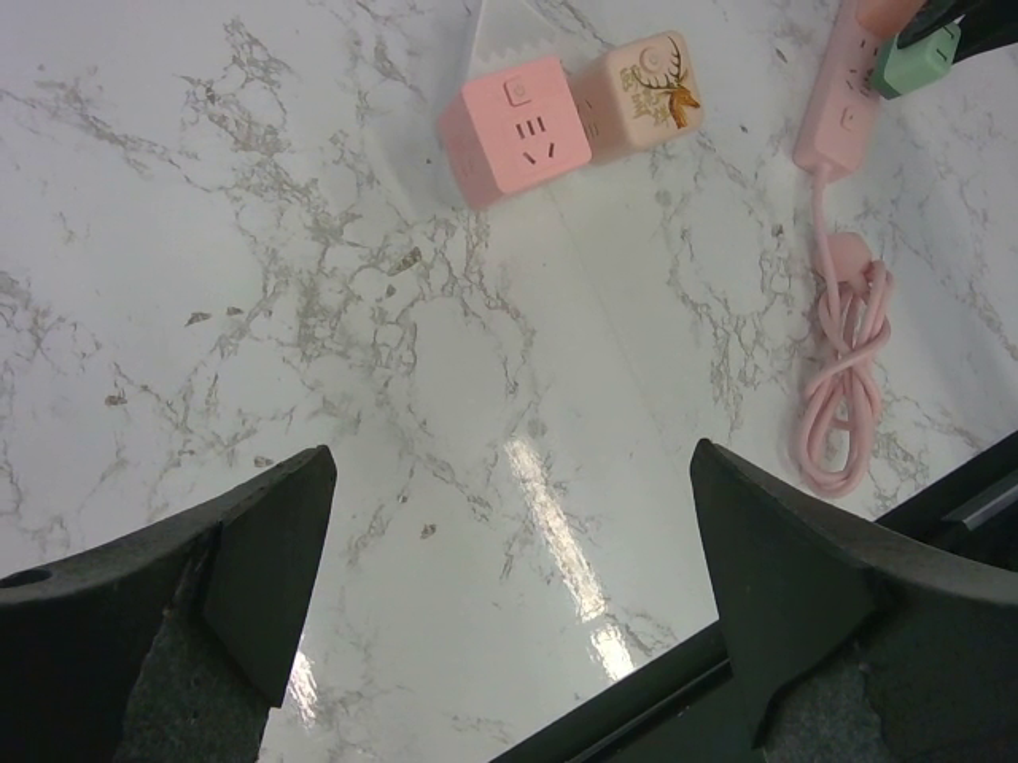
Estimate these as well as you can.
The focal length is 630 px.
In this photo, of the beige cube and the green plug, the more distant one is the green plug.
From the lens, the pink socket block near (511,131) is about 13 inches away.
For the pink socket block near (511,131), the width is 3 inches.
